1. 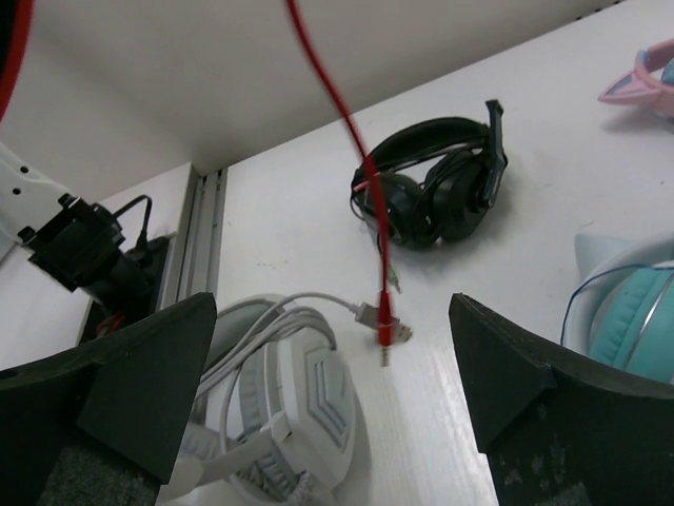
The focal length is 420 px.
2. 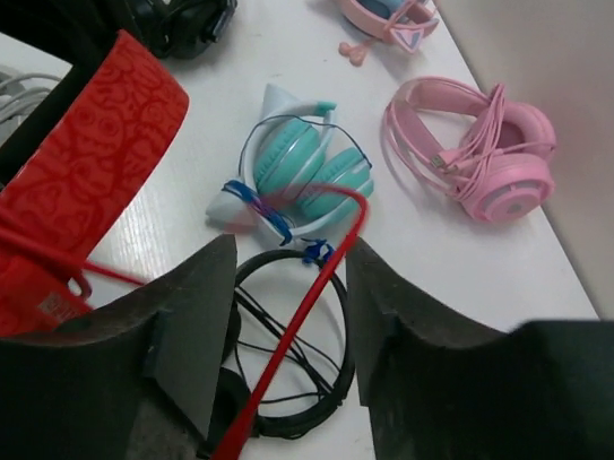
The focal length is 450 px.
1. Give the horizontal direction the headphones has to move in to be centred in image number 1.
Left.
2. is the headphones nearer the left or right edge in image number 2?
Right.
